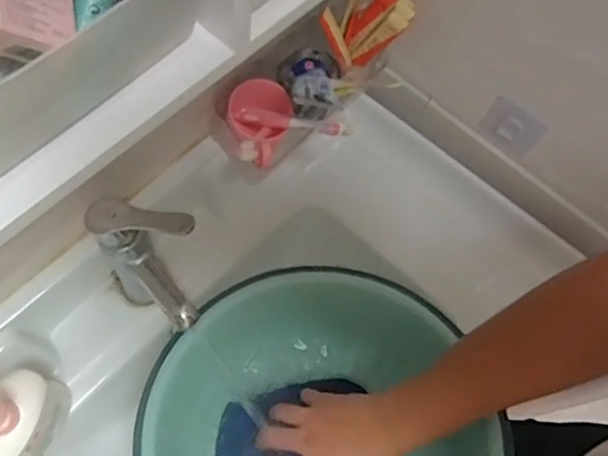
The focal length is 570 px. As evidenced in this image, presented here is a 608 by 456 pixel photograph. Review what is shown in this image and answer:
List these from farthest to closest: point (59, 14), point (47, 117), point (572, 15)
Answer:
point (572, 15) → point (47, 117) → point (59, 14)

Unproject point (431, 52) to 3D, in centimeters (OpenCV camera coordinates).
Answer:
(15.3, -21.3, 71.0)

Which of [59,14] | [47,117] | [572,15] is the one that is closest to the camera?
[59,14]

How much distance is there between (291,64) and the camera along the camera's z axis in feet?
2.280

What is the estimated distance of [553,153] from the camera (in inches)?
26.48

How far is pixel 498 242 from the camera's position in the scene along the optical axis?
0.765 m

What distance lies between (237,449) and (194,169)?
1.107 feet

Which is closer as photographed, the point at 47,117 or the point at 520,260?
the point at 47,117

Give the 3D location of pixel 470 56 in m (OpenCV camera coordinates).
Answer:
(0.192, -0.200, 0.684)

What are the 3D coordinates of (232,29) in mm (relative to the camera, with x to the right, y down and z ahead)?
(-51, -141, 402)

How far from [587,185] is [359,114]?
29.2 centimetres

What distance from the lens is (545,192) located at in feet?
2.432

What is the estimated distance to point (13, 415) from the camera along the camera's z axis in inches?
19.71

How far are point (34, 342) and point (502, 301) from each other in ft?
1.900

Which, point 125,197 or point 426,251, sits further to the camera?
point 426,251

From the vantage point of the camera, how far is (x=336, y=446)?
0.561 meters

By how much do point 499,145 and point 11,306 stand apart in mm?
617

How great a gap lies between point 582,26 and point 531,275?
1.022 ft

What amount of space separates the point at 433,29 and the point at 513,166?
0.664 feet

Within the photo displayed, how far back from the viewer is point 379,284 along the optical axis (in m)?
0.616

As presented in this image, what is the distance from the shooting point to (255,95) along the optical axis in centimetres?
68.8

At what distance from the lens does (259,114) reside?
0.675m

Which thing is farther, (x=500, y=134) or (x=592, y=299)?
(x=500, y=134)
